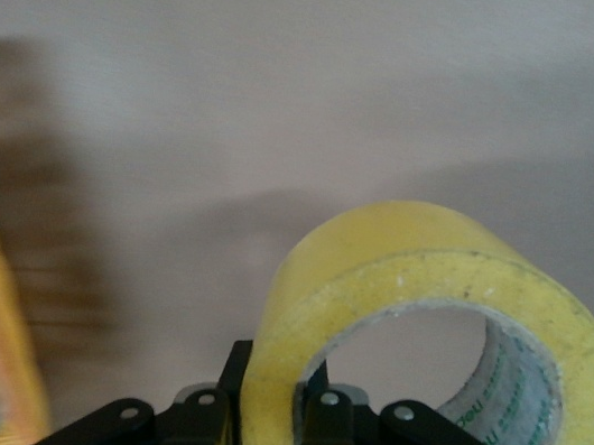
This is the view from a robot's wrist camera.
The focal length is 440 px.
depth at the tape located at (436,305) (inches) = 5
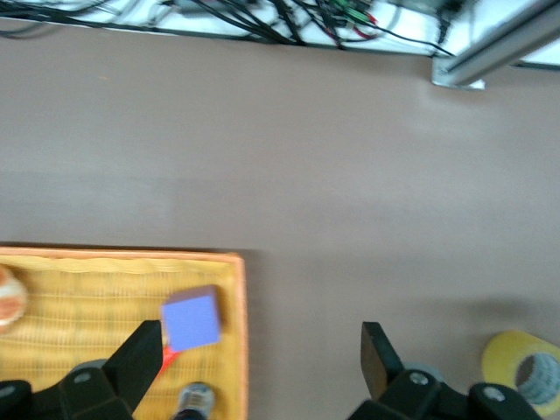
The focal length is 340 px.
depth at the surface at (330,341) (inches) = 20
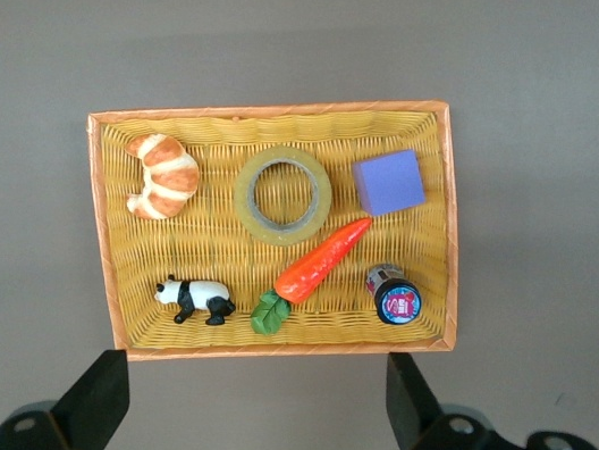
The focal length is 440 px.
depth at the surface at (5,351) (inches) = 22
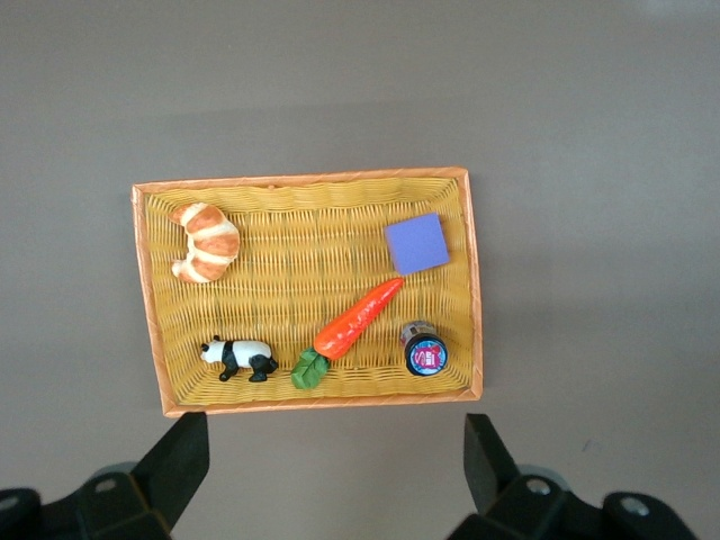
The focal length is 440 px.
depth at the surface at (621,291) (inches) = 23
